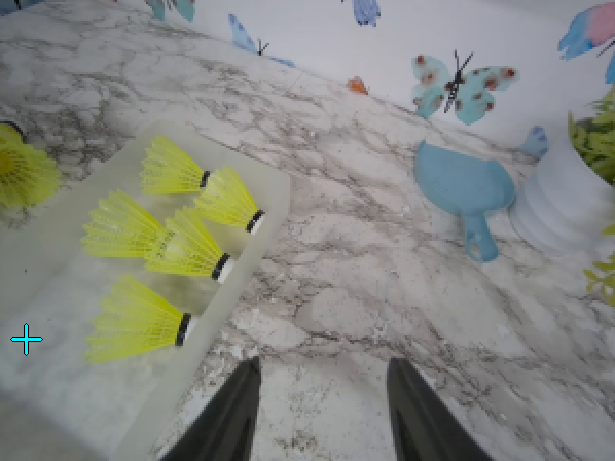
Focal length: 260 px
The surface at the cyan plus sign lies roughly 0.279 meters from the fingertips.
